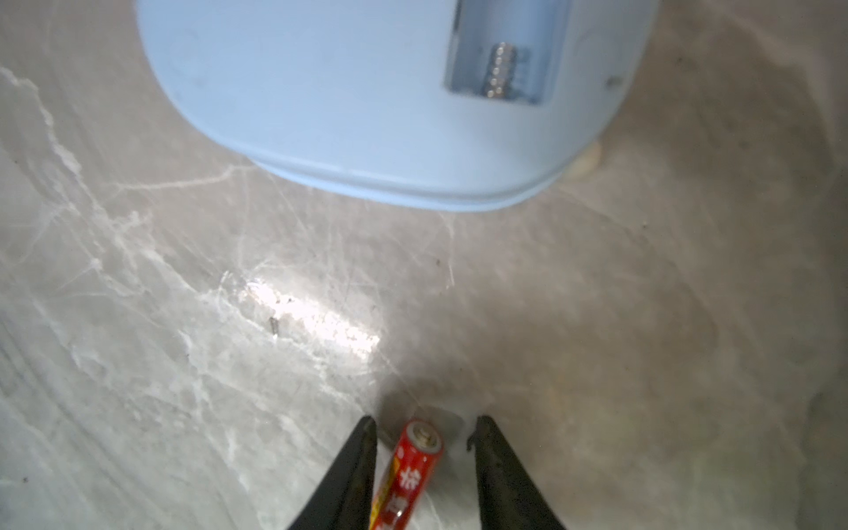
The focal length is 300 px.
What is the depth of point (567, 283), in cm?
8.9
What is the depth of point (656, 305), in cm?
8.7
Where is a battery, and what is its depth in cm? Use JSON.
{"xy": [413, 468], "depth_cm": 9.1}
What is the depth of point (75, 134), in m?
0.10
